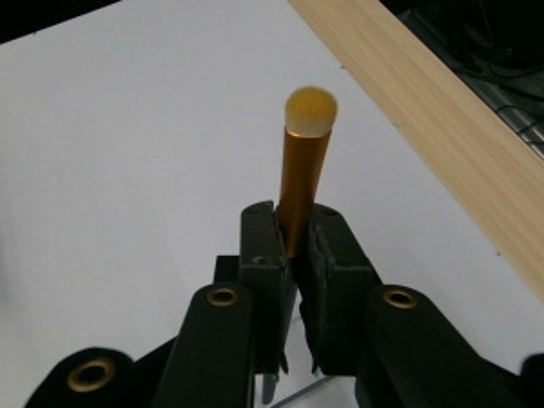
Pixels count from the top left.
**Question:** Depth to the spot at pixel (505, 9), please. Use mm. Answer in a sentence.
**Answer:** The distance from the camera to the spot at pixel (505, 9) is 1215 mm.

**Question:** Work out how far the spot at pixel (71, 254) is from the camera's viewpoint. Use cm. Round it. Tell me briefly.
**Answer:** The spot at pixel (71, 254) sits 28 cm from the camera.

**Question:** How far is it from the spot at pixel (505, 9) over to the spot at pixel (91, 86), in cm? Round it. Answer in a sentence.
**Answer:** Taking depth into account, the spot at pixel (505, 9) and the spot at pixel (91, 86) are 130 cm apart.

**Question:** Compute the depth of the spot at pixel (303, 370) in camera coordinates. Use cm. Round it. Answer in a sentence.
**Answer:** Relative to the camera, the spot at pixel (303, 370) sits at a depth of 24 cm.

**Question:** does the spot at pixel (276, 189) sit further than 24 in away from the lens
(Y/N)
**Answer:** N.

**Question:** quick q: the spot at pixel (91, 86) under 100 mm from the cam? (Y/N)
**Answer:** N.

